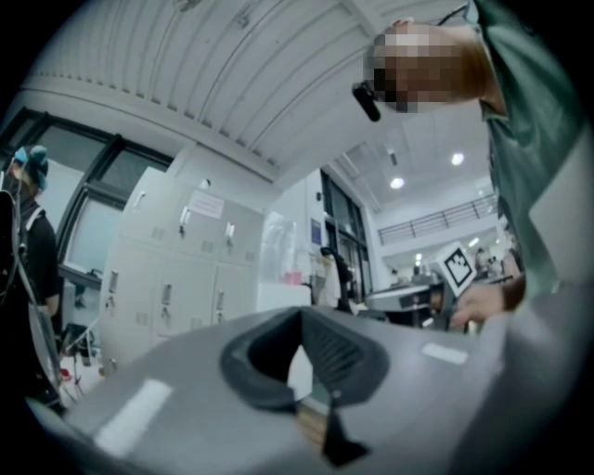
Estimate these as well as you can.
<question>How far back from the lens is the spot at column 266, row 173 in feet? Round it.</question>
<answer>6 feet.</answer>
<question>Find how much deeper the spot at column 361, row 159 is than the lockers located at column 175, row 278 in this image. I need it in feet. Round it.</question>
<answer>About 12 feet.</answer>
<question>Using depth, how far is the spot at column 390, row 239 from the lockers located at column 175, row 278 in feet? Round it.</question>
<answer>24 feet or so.</answer>
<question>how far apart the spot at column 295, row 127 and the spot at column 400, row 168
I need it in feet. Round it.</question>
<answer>My estimate is 17 feet.</answer>
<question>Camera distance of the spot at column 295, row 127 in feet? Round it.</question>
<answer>Somewhere near 4 feet.</answer>
